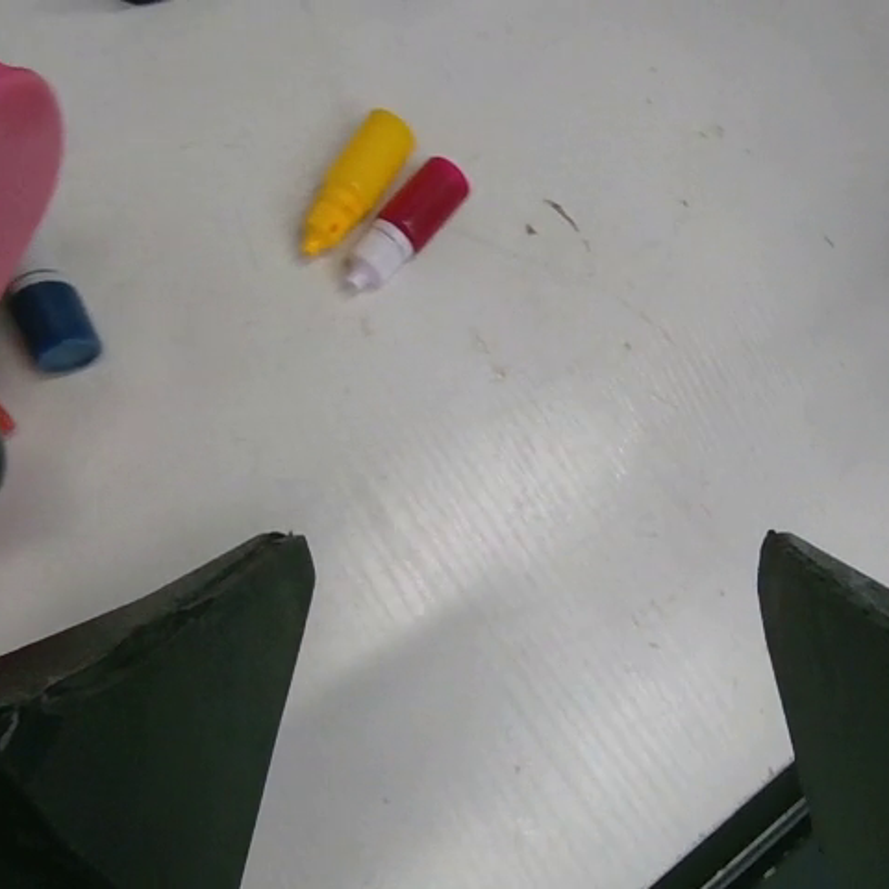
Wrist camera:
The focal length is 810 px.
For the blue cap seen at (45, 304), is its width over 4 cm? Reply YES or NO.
NO
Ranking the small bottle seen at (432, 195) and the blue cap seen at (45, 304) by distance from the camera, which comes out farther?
It's the small bottle.
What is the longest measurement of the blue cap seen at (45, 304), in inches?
That's around 1.2 in.
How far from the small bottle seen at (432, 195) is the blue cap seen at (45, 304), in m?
It comes to 0.132 m.
